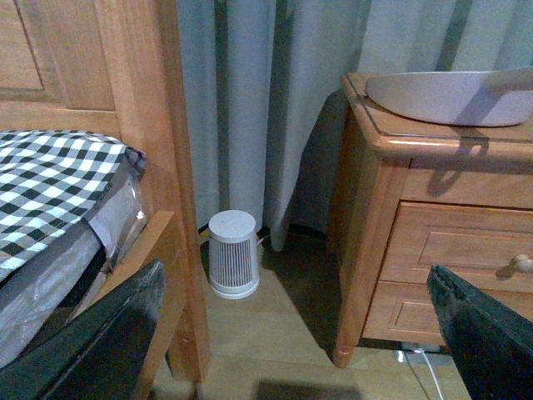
Question: Does the checked pillow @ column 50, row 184 lie left or right of the jaws?
Answer: Left

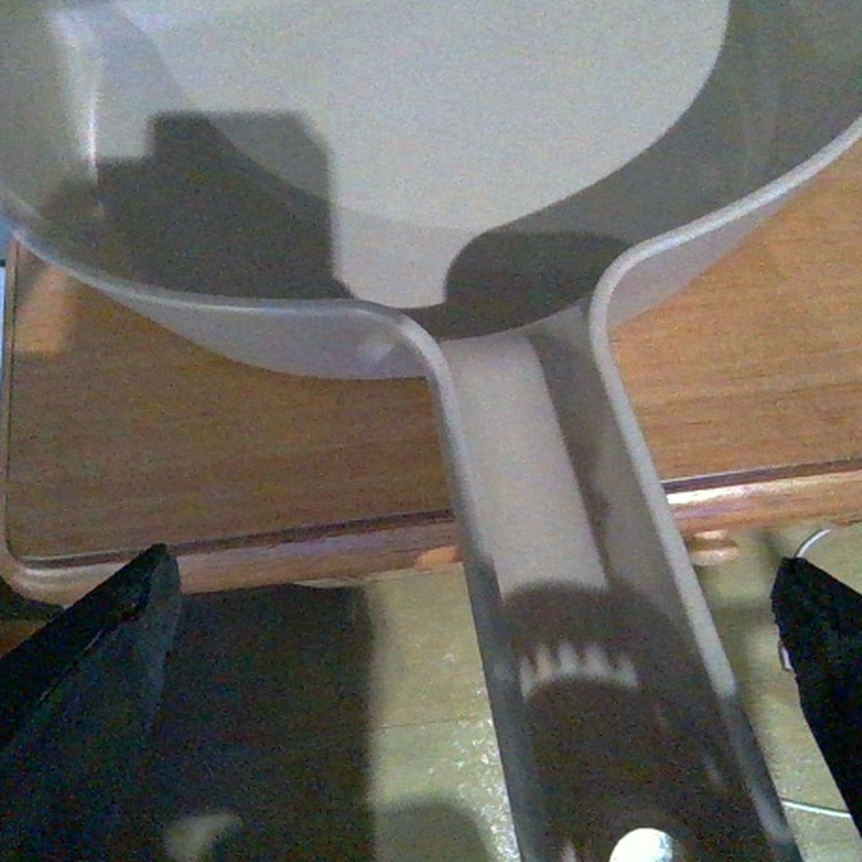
Question: Does the dustpan @ column 374, row 113 lie left or right of the jaws?
Answer: Left

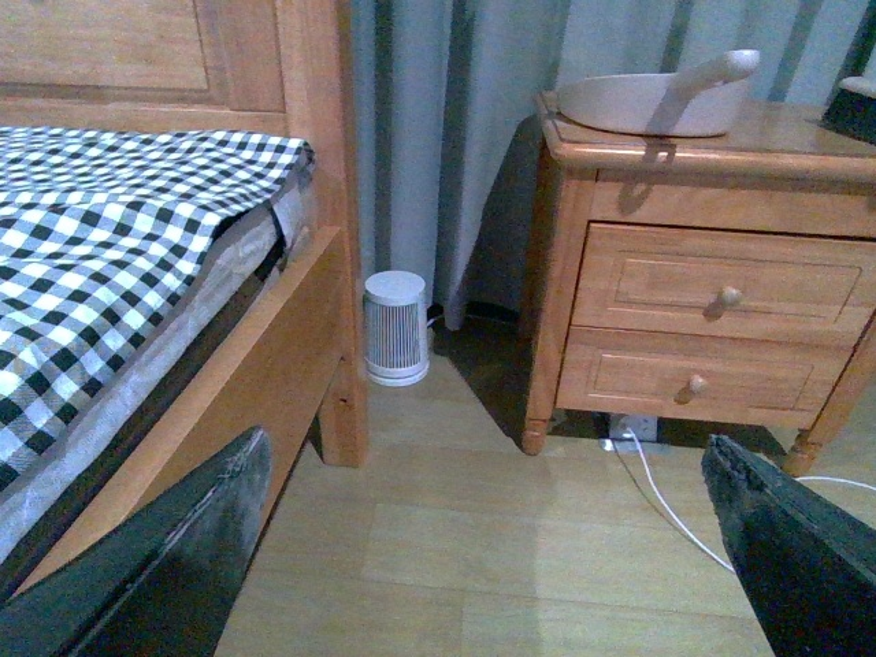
Question: Does the black-and-white checked cover @ column 96, row 219 lie left or right of the jaws?
Answer: Left

